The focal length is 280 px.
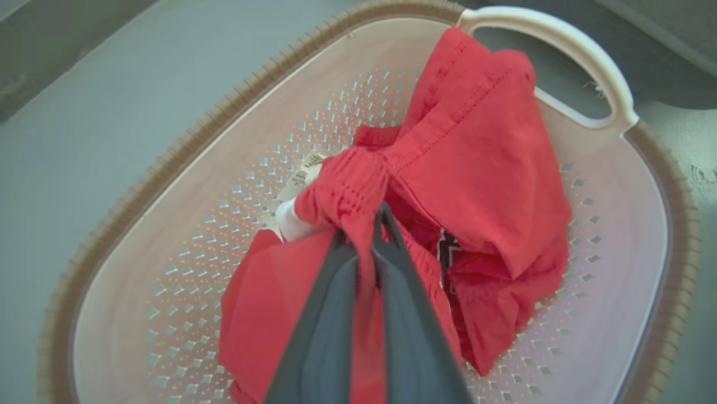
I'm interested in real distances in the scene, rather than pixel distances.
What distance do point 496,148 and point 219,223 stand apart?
6.89 inches

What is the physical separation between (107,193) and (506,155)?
36.5 centimetres

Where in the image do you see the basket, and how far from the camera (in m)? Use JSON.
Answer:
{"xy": [185, 224], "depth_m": 0.157}

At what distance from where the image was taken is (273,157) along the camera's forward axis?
19.4 centimetres

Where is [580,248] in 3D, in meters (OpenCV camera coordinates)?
(0.143, 0.036, 0.170)

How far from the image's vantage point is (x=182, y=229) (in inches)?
6.15

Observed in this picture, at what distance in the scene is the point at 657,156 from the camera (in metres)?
0.129

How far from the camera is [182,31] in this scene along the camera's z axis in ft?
1.131

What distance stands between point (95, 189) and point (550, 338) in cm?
41.8

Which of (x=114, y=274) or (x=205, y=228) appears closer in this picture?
(x=114, y=274)

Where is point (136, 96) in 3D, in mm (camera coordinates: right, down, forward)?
(-261, -114, 313)

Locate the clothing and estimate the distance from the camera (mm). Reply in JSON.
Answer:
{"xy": [475, 168], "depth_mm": 144}

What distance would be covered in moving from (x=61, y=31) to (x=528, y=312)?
0.530 m

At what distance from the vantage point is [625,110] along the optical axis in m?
0.129

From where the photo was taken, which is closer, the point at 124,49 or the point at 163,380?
the point at 163,380

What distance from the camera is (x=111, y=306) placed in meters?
0.131

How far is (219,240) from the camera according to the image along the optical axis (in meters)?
0.192

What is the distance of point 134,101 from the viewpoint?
31.1 cm

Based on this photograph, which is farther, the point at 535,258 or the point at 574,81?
the point at 574,81
